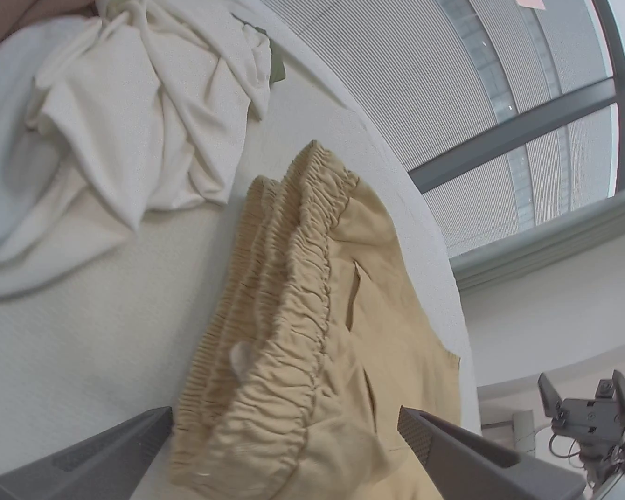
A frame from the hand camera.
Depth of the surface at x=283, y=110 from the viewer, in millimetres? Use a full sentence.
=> Looking through the camera, the surface at x=283, y=110 is about 256 millimetres away.
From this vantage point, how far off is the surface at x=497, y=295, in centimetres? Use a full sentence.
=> The range from the camera to the surface at x=497, y=295 is 167.4 centimetres.
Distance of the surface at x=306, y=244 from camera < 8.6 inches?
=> Yes.
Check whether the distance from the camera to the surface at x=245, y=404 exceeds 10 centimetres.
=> No.
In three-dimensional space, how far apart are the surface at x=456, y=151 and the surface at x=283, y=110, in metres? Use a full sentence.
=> The straight-line distance between the surface at x=456, y=151 and the surface at x=283, y=110 is 1.369 metres.
